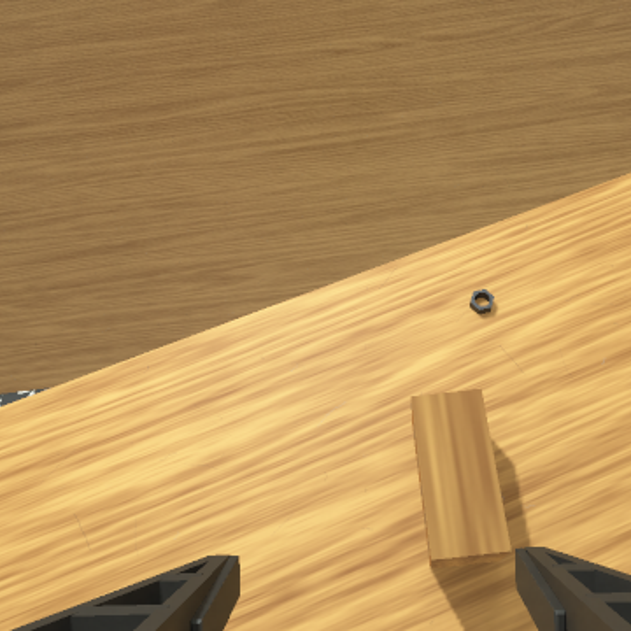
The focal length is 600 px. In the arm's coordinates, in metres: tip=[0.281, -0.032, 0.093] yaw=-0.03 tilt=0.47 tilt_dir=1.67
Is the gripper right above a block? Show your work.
Block: at (458, 479)
Going straight down, the gripper lands at: (395, 591)
Gap right in the image ≈ 0.023 m
Gap up in the image ≈ 0.033 m
Image right, in the arm's axes = (cos(yaw), sin(yaw)) = (cos(-0.03), sin(-0.03)) = (1.000, -0.030)
Image up, in the arm's axes = (-sin(yaw), cos(yaw)) = (0.030, 1.000)
Move = gap right · image right + gap up · image up = 0.023 · (1.000, -0.030) + 0.033 · (0.030, 1.000) = (0.024, 0.032) m
Goal = tip + move = (0.281, -0.032) + (0.024, 0.032) = (0.305, 0.000) m
Length of the move = √(0.024² + 0.032²) = 0.040 m
Lined up (within 0.02 m)? 0.040 ≥ 0.02, so no
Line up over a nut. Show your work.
Nut: at (481, 295)
Going straight down, the gripper lands at: (395, 591)
Gap right in the image ≈ 0.042 m
Gap up in the image ≈ 0.120 m
Image right, in the arm's axes = (cos(yaw), sin(yaw)) = (cos(-0.03), sin(-0.03)) = (1.000, -0.030)
Image up, in the arm's axes = (-sin(yaw), cos(yaw)) = (0.030, 1.000)
Move = gap right · image right + gap up · image up = 0.042 · (1.000, -0.030) + 0.120 · (0.030, 1.000) = (0.046, 0.119) m
Goal = tip + move = (0.281, -0.032) + (0.046, 0.119) = (0.327, 0.087) m
Length of the move = √(0.046² + 0.119²) = 0.128 m
Lined up already (within 0.02 m)? 0.128 ≥ 0.02, so no
